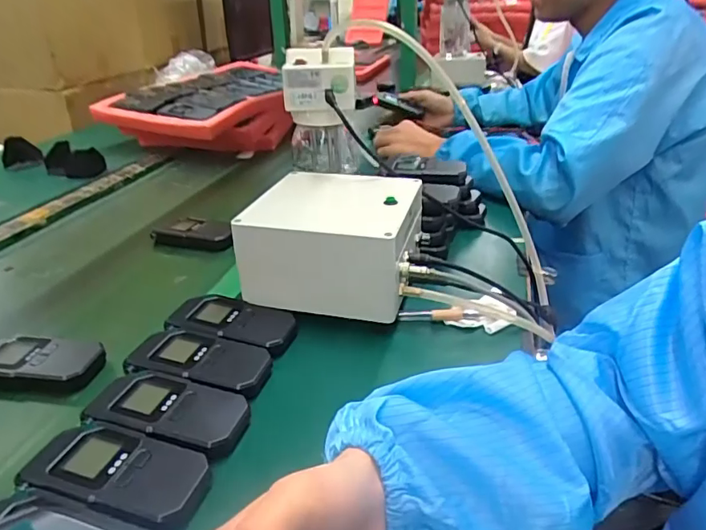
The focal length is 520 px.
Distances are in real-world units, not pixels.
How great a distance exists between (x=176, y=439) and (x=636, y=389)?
0.31 meters

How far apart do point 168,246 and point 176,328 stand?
24.3cm

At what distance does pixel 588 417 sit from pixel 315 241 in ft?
0.85

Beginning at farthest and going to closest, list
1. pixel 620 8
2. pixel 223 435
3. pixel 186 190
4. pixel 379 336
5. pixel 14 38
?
1. pixel 14 38
2. pixel 186 190
3. pixel 620 8
4. pixel 379 336
5. pixel 223 435

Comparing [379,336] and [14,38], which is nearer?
[379,336]

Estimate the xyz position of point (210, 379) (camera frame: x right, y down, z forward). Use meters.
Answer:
(-0.117, 0.094, 0.423)

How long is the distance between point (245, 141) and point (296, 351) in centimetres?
68.6

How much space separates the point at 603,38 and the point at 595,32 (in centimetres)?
4.9

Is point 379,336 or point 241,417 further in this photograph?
point 379,336

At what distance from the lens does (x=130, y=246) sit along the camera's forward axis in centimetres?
68.4

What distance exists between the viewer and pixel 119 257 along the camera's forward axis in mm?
672

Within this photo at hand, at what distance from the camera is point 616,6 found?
764 mm

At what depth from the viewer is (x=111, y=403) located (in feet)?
1.28

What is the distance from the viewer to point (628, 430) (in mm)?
323

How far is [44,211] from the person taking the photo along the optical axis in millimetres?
790

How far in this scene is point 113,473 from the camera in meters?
0.34

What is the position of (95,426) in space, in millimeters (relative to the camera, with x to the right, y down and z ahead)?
(-187, 117, 374)

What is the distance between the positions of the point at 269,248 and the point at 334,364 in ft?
0.41

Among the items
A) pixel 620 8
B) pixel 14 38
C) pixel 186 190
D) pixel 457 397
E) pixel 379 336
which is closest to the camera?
pixel 457 397

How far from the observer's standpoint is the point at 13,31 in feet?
3.49

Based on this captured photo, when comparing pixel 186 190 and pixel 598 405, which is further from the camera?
pixel 186 190

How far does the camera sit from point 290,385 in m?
0.47

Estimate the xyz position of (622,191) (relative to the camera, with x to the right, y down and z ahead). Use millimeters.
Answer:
(413, -112, 789)
